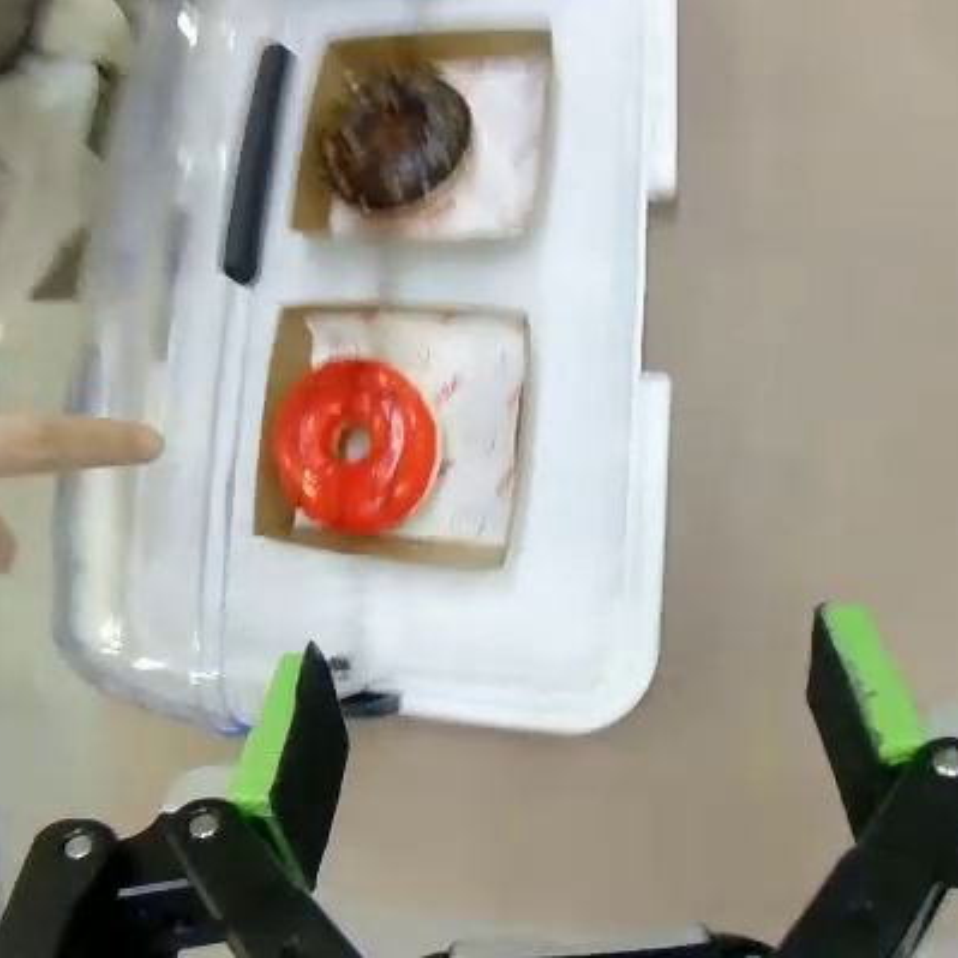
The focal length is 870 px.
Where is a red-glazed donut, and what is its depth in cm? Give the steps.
Position in the image: (354, 394)
Endpoints: (356, 361), (356, 534)
Apparent span = 534 - 361 = 173 px
Real span: about 9.1 cm
Depth = focal length * real span / apparent span = 870 * 9.1 / 173 = 45.8 cm
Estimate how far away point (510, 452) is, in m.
0.454
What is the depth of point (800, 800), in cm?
39.9
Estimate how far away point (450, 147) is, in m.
0.467
